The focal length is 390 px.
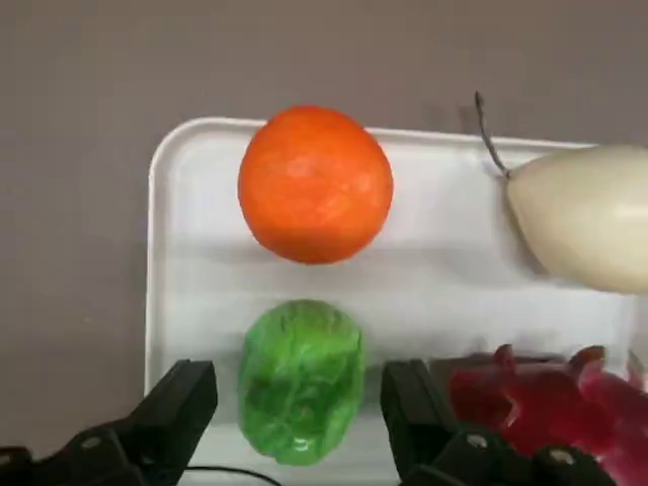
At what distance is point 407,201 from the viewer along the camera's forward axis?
23.5 cm

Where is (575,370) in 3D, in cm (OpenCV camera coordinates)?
(12.2, 6.0, 19.0)

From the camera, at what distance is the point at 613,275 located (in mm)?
192

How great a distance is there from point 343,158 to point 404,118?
9.2cm

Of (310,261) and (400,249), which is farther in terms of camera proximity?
(400,249)

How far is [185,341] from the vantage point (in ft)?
0.743

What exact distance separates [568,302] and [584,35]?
0.547 ft

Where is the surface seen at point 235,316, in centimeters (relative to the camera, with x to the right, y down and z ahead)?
(-5.4, 4.0, 22.9)

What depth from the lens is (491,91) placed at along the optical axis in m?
0.238

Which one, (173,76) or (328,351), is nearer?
(328,351)

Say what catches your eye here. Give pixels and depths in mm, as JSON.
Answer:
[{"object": "orange", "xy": [315, 183], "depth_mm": 159}, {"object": "green apple", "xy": [302, 381], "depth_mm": 167}]

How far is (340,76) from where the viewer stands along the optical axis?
229mm

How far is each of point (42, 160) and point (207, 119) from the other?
3.74 inches

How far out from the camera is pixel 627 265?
0.610 ft

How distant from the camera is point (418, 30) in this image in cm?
23.2

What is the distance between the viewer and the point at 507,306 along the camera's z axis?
0.245m

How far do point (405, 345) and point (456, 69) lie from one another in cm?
17.0

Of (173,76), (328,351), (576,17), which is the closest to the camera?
(328,351)
